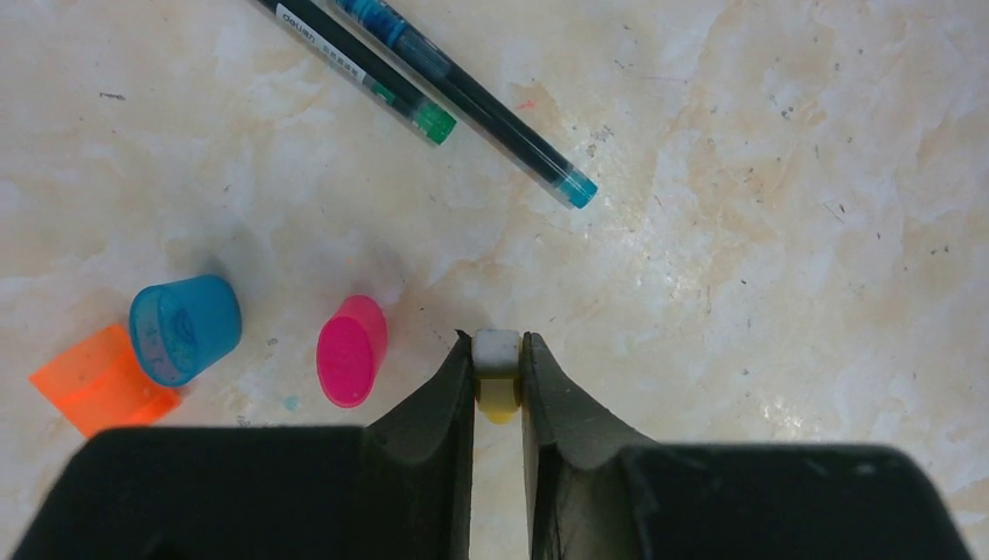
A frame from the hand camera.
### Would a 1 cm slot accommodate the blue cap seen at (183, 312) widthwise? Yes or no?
no

